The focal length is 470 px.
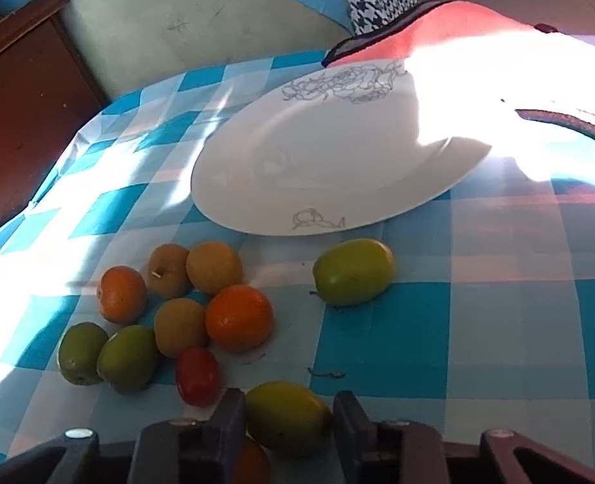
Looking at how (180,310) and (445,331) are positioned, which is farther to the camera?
(180,310)

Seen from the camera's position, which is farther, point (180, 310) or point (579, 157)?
point (579, 157)

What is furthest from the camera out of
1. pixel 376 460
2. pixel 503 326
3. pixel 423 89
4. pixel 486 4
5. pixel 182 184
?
pixel 486 4

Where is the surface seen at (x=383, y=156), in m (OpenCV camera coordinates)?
(0.052, -0.052, 0.283)

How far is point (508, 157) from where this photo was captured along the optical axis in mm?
255

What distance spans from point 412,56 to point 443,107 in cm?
8.9

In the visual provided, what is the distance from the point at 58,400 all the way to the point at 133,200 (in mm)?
173

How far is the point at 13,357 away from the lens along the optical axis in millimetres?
273

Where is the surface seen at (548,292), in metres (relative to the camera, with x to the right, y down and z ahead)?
(0.109, 0.020, 0.187)

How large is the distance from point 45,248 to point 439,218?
0.306m

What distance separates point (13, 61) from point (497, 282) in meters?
0.504

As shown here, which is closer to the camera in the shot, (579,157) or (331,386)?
(331,386)

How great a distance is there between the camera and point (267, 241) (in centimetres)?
26.3

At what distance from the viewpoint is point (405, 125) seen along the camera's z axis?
30.1 centimetres

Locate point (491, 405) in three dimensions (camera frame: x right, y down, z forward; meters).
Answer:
(0.074, 0.060, 0.161)

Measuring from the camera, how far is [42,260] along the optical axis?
0.346 metres

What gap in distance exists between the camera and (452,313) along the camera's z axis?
196 millimetres

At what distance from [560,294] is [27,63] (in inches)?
21.13

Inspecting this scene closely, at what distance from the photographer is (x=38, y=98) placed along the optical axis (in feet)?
1.530

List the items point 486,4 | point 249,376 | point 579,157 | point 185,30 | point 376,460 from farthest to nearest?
point 486,4 > point 185,30 > point 579,157 > point 249,376 > point 376,460

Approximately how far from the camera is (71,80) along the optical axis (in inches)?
20.18

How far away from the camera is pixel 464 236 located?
22.4 cm

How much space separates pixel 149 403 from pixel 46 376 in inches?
3.46
